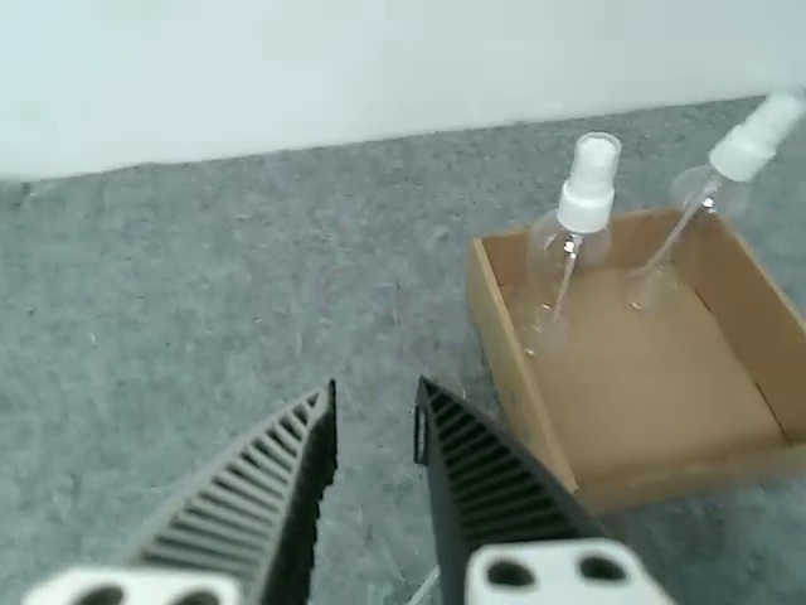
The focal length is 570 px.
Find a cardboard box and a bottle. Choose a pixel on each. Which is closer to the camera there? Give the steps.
Cardboard box: pixel (678, 400), depth ≈ 32.0 cm
Bottle: pixel (714, 188), depth ≈ 29.0 cm
Compare the depths: 29.0 < 32.0
Answer: bottle
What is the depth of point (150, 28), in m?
0.381
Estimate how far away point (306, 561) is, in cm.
9.8
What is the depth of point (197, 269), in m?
0.372
